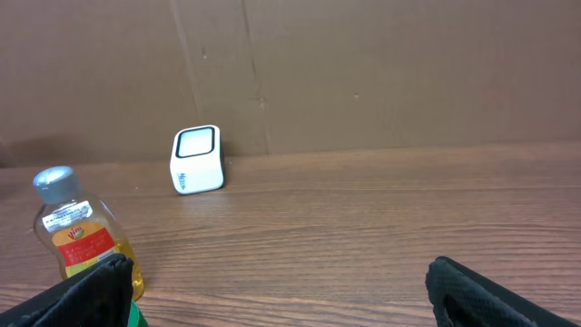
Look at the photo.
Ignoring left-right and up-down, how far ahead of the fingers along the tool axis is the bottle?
Estimated 15.0 cm.

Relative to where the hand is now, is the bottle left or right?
Left, that's it.

